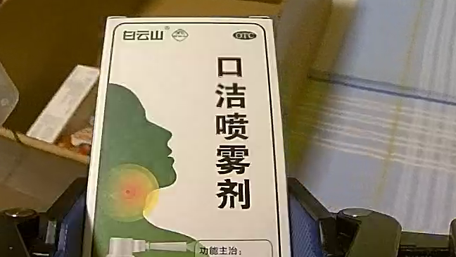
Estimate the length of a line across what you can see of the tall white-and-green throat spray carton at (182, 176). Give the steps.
True size ≈ 4.7 cm
Endpoints: (88, 177), (284, 175)
Apparent size = √((284 − 88)² + (177 − 175)²) = 196 px
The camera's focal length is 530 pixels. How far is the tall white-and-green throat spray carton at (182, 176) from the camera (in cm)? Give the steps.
Distance = focal length × true size / apparent size = 530 × 4.7 / 196 = 12.7 cm
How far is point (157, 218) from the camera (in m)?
0.118
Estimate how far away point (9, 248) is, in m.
0.083
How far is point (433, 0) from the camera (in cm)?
52.7
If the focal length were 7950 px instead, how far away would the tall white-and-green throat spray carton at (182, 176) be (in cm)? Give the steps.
Distance = focal length × true size / apparent size = 7950 × 4.7 / 196 = 190.6 cm
